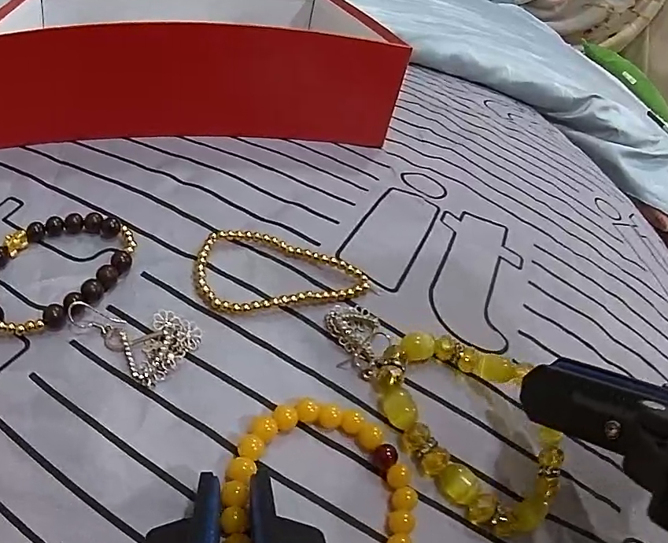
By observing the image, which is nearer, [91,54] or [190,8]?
[91,54]

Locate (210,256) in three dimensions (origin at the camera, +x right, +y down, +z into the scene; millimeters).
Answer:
(-46, -6, 179)

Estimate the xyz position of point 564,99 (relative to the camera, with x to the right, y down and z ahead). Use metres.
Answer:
(0.271, -0.205, 0.490)

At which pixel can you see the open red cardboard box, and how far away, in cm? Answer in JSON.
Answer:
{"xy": [186, 90], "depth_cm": 22.3}

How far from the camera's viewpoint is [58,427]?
4.53 inches

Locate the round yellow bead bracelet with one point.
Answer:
(316,479)

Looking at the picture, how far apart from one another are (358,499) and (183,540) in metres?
0.061

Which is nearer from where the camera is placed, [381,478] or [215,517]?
[215,517]

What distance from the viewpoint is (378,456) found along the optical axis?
136 millimetres

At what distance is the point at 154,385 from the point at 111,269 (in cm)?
4.7

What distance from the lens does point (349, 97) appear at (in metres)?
0.253

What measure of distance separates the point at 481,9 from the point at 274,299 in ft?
3.086

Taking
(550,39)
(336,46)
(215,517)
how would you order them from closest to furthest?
(215,517)
(336,46)
(550,39)

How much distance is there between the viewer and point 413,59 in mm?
429

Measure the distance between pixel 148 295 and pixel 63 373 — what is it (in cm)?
4.2

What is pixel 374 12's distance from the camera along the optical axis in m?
0.442

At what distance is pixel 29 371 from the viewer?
12.4 centimetres

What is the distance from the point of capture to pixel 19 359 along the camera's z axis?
0.413 ft

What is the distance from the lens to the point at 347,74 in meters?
0.241
